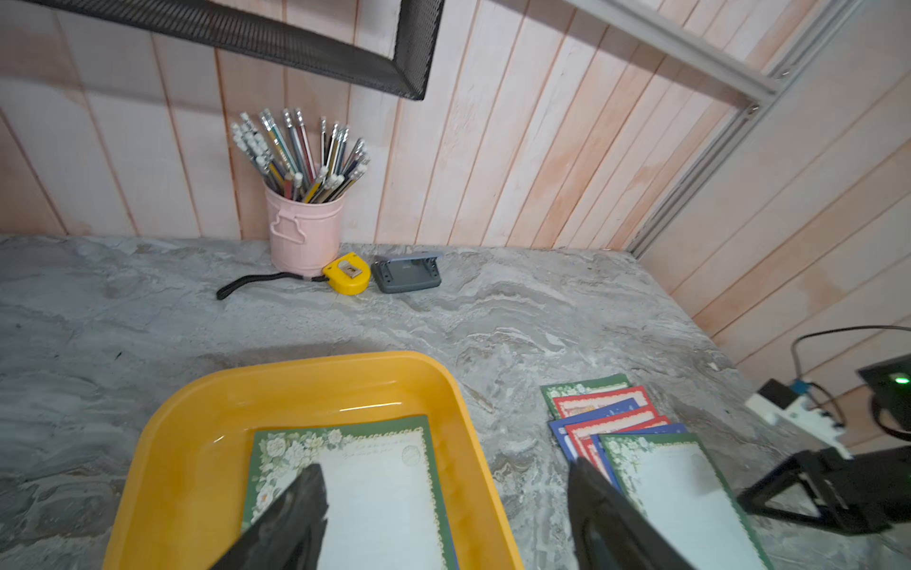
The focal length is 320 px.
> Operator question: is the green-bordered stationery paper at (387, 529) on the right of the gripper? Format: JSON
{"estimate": false}
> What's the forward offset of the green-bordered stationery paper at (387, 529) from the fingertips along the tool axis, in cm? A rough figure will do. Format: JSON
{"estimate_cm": 10}
